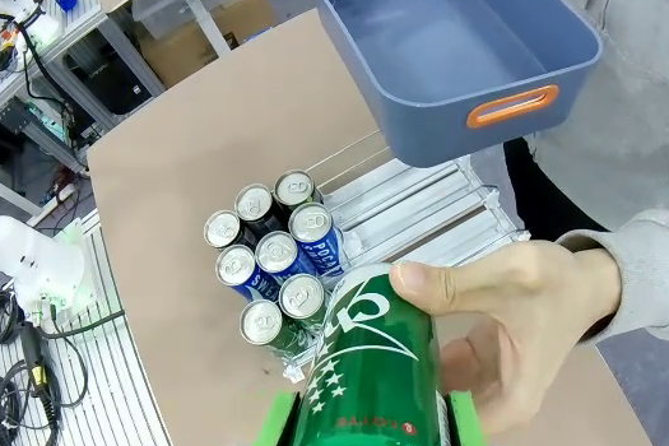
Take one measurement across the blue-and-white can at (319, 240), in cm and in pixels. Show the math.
True size ≈ 4.7 cm
Endpoints: (303, 250), (338, 230)
Size in pixels = √((338 - 303)² + (250 - 230)²) = 40 px
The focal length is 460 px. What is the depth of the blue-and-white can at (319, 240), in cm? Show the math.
Distance = focal length · true size / size in pixels = 460 · 4.7 / 40 = 54.0 cm
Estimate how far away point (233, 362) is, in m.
0.644
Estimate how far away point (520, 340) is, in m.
0.210
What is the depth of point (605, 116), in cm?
44.5
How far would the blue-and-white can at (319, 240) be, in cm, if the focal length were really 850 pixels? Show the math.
Distance = focal length · true size / size in pixels = 850 · 4.7 / 40 = 99.9 cm
